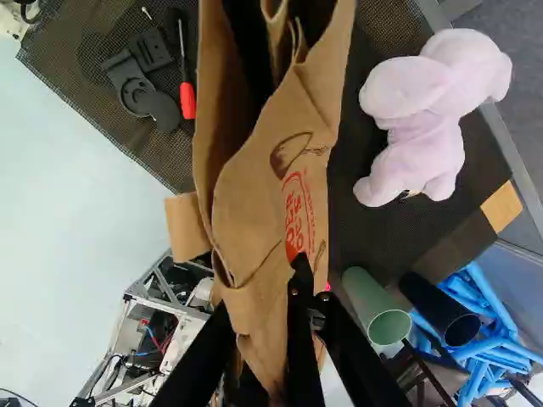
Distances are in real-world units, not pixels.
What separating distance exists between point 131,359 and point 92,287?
28.35 inches

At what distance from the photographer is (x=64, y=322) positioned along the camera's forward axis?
123.3 centimetres

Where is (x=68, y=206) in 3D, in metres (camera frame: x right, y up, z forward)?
(-1.123, 0.032, 1.050)

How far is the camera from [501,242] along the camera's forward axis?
790 mm

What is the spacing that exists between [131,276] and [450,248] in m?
1.53

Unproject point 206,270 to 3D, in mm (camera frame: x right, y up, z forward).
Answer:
(-298, -237, 830)

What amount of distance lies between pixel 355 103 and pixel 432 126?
16.3 centimetres

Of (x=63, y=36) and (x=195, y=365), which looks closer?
(x=195, y=365)

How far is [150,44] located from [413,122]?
0.49 m

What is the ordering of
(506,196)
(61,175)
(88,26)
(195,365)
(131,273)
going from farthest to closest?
(131,273)
(61,175)
(506,196)
(88,26)
(195,365)

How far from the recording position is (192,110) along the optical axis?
38.8 cm

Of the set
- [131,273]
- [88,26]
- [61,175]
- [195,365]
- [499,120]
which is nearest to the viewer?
[195,365]

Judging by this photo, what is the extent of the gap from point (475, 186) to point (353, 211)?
33.0 centimetres

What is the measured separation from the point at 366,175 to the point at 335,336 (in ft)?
1.45

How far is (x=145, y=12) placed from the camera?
1.154 ft

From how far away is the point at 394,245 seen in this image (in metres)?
0.55

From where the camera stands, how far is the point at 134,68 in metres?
0.37

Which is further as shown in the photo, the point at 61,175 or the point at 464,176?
the point at 61,175

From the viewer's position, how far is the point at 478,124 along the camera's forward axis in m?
0.47

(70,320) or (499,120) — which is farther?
(70,320)

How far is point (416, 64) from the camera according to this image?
281 mm

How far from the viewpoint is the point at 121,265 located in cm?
117.3

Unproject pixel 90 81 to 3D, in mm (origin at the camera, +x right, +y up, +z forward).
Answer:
(-365, 253, 377)
